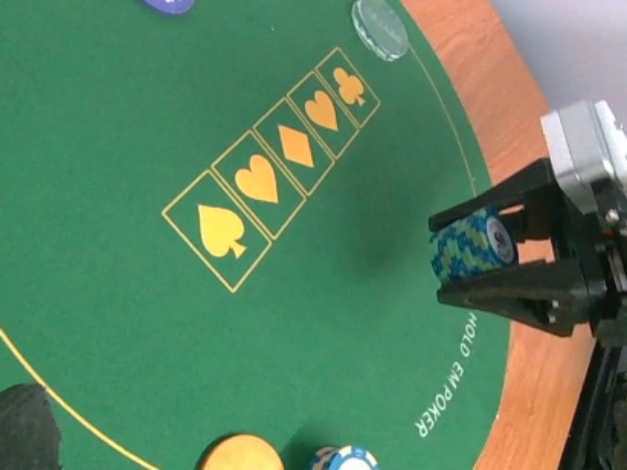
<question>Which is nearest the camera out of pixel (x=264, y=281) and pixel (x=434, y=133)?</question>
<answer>pixel (x=264, y=281)</answer>
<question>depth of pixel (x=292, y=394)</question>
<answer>around 12.5 inches</answer>
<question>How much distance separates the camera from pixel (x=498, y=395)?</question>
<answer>around 17.6 inches</answer>
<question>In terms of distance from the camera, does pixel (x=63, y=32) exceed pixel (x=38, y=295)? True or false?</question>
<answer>true</answer>
